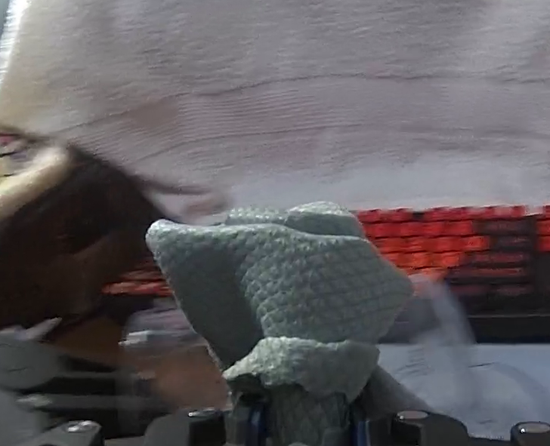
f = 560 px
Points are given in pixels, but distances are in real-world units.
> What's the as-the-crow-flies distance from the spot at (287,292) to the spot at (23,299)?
322 millimeters
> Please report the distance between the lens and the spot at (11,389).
169 millimeters
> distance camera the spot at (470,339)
271 millimeters
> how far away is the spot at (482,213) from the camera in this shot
354 millimeters
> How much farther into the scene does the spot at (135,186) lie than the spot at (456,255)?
105 millimeters
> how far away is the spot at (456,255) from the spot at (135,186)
241 millimeters
